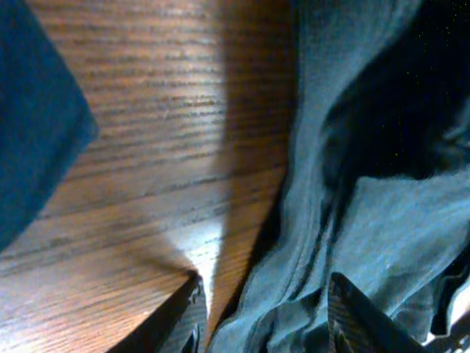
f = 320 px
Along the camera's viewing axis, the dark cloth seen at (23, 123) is 4.9 cm out.
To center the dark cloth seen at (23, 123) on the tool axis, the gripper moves 3.7 cm left and 5.8 cm up.
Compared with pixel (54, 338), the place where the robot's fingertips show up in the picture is higher.
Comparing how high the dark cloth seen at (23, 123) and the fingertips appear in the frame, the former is higher.
